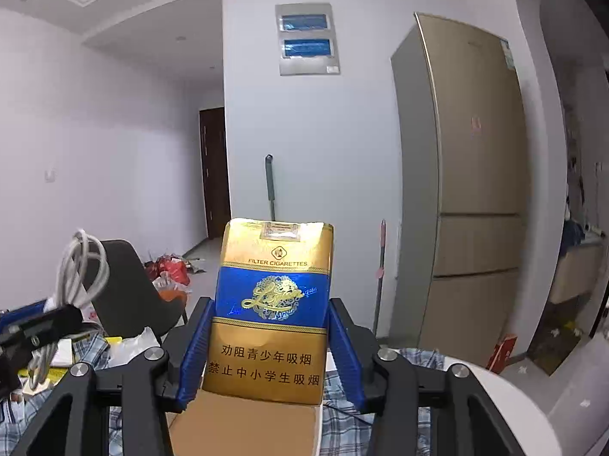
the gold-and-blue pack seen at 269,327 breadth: 5 cm
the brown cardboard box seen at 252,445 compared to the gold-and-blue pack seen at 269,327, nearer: the gold-and-blue pack
